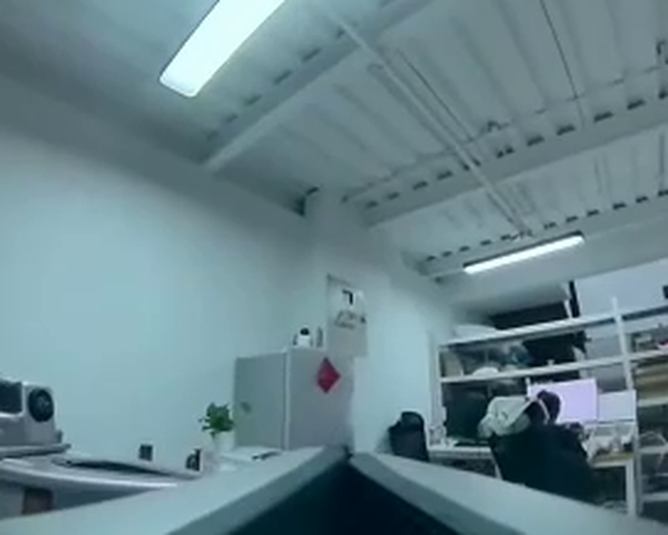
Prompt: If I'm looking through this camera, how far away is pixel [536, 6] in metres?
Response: 1.42 meters.

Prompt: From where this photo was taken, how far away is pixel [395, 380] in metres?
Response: 3.12 meters.

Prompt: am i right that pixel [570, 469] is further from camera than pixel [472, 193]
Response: No.

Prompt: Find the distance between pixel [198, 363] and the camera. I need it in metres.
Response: 2.06 meters.

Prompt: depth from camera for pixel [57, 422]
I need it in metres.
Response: 1.42 meters.

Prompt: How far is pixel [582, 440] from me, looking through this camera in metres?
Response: 2.32 meters.

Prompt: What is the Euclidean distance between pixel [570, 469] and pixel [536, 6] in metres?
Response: 2.47 meters.

